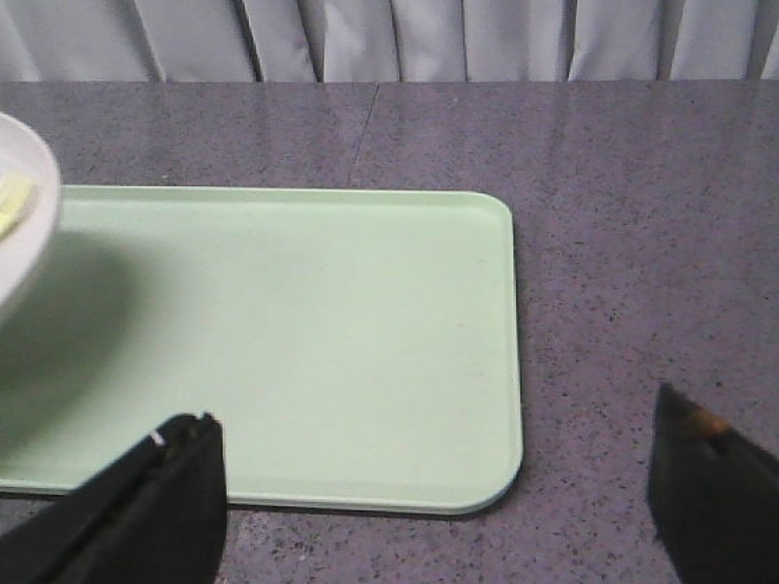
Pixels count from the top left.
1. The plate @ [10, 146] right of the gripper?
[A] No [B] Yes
A
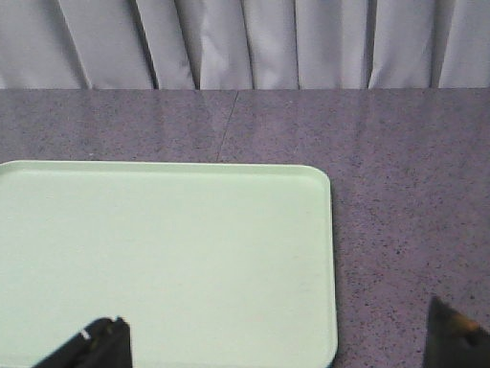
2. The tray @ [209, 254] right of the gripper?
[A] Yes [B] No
B
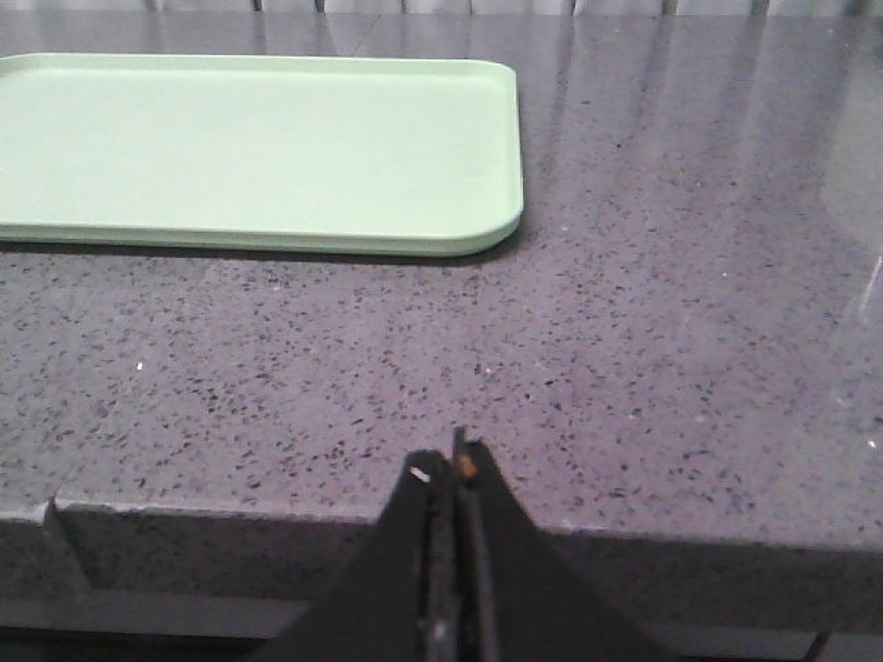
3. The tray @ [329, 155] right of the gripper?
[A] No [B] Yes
A
